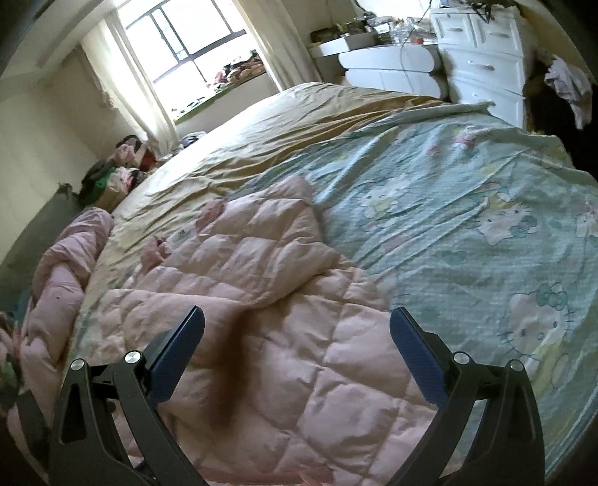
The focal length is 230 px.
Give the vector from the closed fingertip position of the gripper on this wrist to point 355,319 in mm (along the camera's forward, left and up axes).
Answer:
(60, -50, -28)

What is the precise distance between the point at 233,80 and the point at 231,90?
133 millimetres

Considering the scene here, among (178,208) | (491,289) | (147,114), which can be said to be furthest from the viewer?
(147,114)

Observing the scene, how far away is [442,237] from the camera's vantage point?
22.2 cm

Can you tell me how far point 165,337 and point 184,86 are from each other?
11.090 ft

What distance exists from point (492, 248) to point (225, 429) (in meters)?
0.331

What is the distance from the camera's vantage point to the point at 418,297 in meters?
0.196

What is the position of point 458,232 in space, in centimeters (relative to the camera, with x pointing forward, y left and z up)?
(21.6, -18.5, 1.5)

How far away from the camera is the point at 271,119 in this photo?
0.861 meters

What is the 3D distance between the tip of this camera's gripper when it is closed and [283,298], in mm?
115

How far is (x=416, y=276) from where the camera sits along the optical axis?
210 millimetres

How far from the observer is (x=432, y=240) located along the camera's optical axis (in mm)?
226

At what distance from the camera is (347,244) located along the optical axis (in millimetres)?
280

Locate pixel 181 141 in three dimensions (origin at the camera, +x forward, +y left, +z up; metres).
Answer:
(2.075, 1.242, 1.123)

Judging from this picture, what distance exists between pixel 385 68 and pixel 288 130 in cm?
118.4

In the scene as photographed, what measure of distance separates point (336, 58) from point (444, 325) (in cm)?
262.3

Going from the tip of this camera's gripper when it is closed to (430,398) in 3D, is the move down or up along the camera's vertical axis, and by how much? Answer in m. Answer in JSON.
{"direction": "down", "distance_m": 0.019}

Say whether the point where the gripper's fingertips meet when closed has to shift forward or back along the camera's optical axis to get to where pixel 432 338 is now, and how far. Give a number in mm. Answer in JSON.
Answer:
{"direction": "back", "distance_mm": 54}

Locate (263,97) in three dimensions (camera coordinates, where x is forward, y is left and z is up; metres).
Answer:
(2.238, 0.383, 1.703)

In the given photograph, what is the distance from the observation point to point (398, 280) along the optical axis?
21.7cm

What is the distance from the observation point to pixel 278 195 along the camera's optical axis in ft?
1.084

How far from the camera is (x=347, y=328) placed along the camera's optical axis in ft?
0.612

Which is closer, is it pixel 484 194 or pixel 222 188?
pixel 484 194

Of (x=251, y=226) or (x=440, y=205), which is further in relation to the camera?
(x=251, y=226)

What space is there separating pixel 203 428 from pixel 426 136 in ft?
1.826

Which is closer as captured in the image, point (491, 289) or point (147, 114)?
point (491, 289)

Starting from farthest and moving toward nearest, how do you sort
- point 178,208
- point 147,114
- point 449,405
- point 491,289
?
point 147,114
point 178,208
point 491,289
point 449,405
